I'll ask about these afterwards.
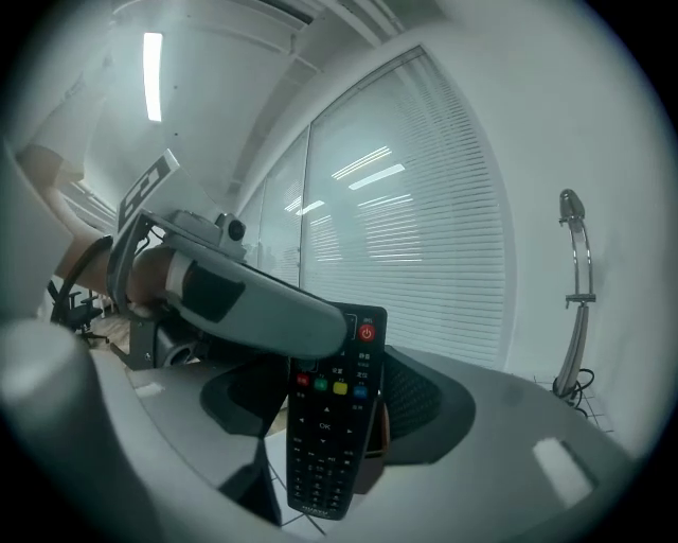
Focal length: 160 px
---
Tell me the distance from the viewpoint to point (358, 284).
It's about 739 millimeters away.

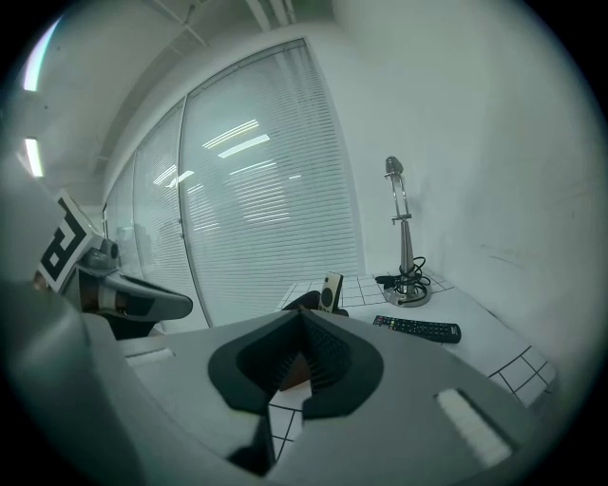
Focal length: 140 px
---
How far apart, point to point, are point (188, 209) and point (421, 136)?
About 1311 millimeters apart.

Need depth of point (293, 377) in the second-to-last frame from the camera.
79 millimeters from the camera.

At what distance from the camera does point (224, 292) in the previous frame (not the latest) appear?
Roughly 54 millimeters from the viewpoint.

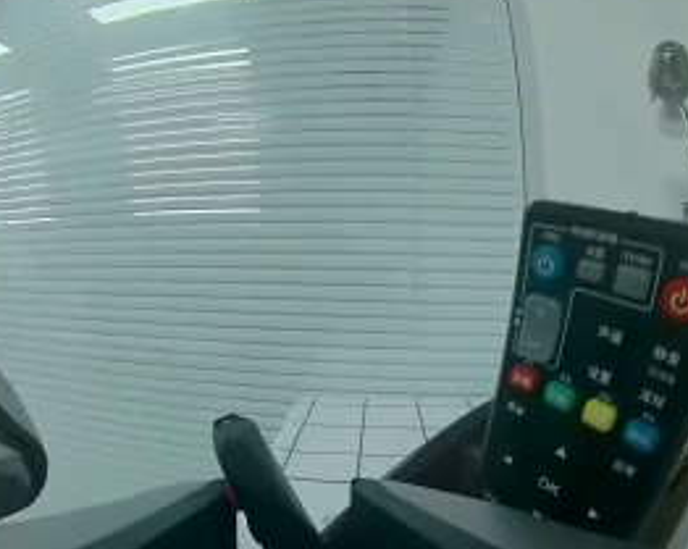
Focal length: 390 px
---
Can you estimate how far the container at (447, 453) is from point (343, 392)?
Roughly 410 millimeters.

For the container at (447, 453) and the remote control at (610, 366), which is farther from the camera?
The more distant is the container.

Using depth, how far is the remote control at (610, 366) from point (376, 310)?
approx 496 millimeters

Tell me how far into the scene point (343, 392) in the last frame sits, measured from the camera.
The depth is 567 millimeters.

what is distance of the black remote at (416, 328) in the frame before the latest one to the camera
Depth: 228 millimeters.

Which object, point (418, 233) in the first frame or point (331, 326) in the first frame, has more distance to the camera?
Probably point (418, 233) in the first frame.

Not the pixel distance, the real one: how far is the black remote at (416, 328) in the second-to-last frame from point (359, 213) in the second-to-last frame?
roughly 469 millimeters

